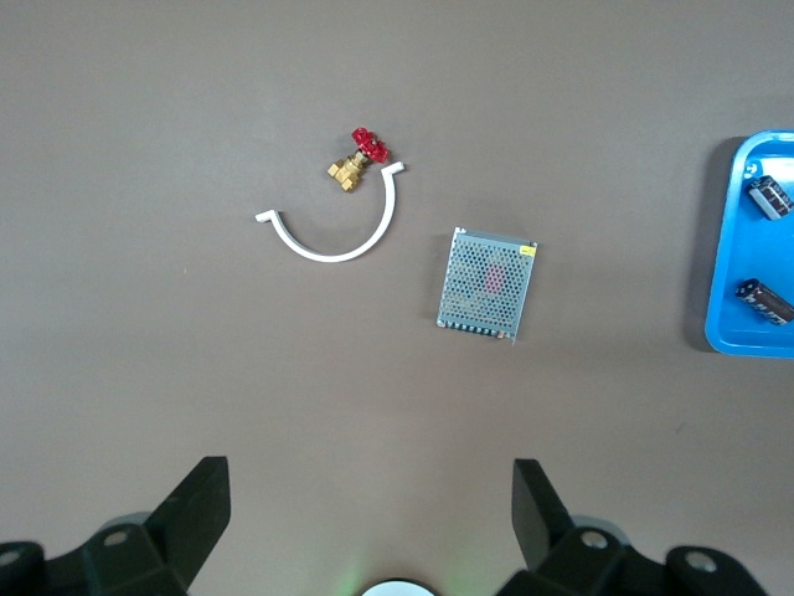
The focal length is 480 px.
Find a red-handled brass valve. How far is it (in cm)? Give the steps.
Location: (345, 170)
Opposite edges: (334, 178), (376, 139)
Span in pixels = sqrt((376 - 334)**2 + (178 - 139)**2) = 57 px
True span ~ 7.1 cm
Depth = focal length * true span / span in pixels = 480 * 7.1 / 57 = 59.8 cm
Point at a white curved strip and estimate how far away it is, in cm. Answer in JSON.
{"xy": [271, 216], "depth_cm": 61.2}
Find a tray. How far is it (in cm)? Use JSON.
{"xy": [757, 245], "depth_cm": 58.4}
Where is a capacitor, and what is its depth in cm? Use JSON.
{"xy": [751, 291], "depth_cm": 57.0}
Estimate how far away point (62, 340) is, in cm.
69.4
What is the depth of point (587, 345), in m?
0.629
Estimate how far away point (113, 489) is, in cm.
73.5
